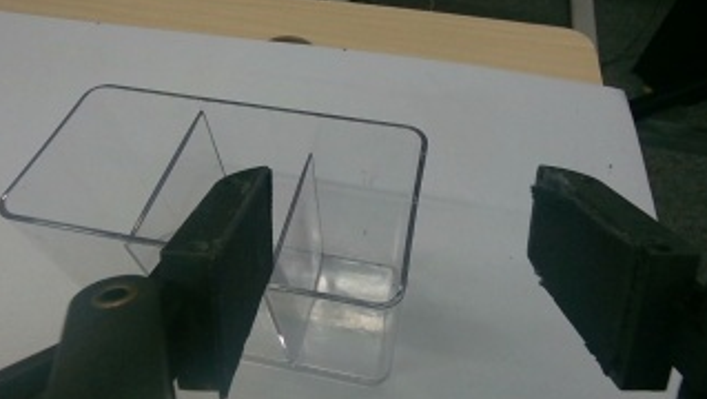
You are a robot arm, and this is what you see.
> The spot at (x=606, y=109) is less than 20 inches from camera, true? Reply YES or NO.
YES.
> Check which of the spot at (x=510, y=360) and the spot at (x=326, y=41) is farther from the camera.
The spot at (x=326, y=41).
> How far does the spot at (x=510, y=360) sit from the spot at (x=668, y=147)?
48.7 inches.
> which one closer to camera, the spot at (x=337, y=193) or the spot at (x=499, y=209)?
The spot at (x=337, y=193).
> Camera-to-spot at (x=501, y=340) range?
9.1 inches.
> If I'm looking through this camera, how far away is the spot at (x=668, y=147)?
47.4 inches.
